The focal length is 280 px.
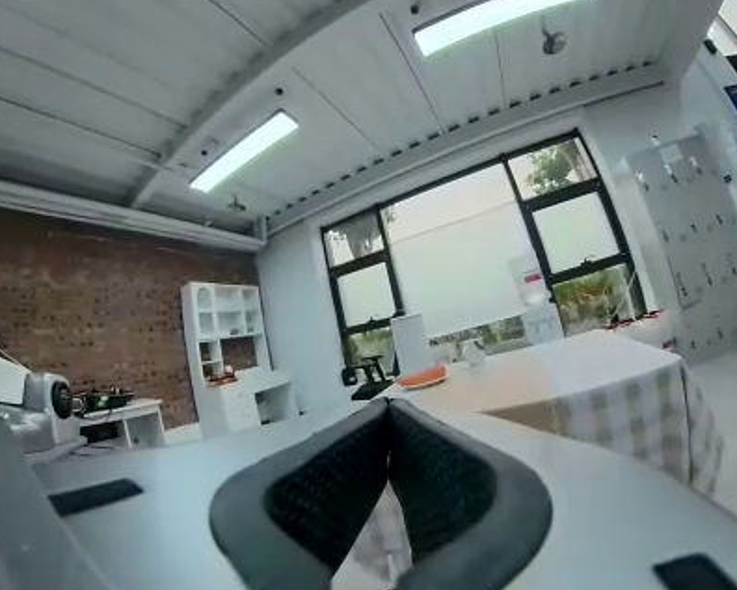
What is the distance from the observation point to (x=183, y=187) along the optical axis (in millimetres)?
2688

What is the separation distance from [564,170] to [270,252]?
13.197 ft

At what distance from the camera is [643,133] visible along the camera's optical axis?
1.759 m

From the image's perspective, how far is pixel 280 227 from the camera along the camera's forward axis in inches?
154.92

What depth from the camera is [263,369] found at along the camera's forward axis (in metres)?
3.746

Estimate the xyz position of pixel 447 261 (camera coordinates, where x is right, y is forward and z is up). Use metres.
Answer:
(0.923, 3.170, 0.386)

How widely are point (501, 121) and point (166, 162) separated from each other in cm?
329.3

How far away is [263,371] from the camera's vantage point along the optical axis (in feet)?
11.895

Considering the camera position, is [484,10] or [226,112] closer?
[484,10]

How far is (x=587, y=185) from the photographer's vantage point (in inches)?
91.79

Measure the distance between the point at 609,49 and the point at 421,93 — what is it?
6.420 ft

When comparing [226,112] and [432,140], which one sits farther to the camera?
[432,140]

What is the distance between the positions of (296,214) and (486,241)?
252.8cm

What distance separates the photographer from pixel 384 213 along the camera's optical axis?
3592 millimetres

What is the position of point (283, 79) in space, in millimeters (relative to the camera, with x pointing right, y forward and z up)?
(-675, 1733, 1604)

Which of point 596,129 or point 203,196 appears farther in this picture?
point 203,196

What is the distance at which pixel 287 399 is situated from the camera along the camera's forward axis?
350.8 cm
